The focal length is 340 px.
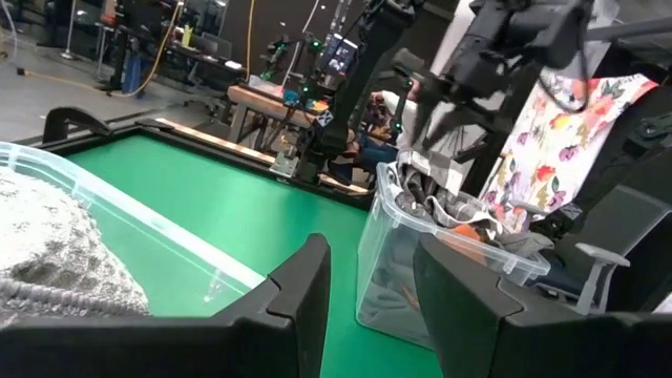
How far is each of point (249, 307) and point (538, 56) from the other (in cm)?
43.8

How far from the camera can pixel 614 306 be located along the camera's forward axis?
120.9 cm

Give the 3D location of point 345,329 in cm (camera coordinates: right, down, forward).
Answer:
(0.8, 15.1, 37.3)

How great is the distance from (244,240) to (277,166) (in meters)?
0.350

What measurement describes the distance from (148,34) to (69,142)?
344.0 cm

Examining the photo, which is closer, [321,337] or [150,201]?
[321,337]

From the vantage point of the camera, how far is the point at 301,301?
6.4 centimetres

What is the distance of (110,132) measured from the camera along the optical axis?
69.9cm

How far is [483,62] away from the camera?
40.4 cm

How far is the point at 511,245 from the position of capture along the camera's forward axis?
1.178 ft

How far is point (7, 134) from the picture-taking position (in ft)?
6.961

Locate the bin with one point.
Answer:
(452,215)

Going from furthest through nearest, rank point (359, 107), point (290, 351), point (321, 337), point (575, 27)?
point (359, 107) > point (575, 27) > point (321, 337) > point (290, 351)

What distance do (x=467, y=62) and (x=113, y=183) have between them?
22.44 inches

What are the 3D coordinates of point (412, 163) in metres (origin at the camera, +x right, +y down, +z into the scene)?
(0.098, -0.039, 0.458)

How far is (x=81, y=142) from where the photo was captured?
62.0cm

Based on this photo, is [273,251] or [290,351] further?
[273,251]

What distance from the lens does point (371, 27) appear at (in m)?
0.625

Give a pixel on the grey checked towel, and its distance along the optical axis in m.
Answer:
[427,176], 0.453 m
